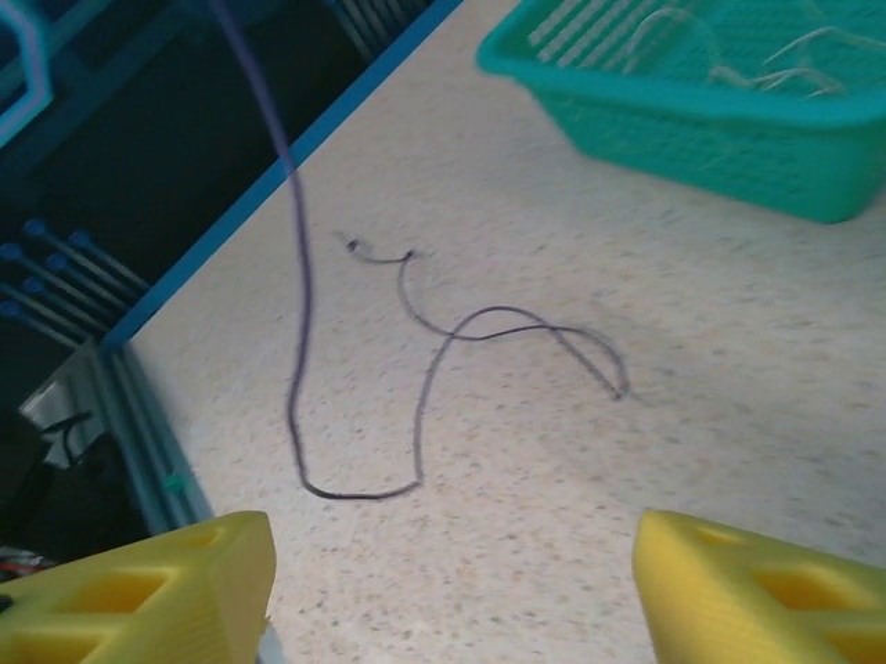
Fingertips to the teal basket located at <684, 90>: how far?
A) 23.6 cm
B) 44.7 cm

A

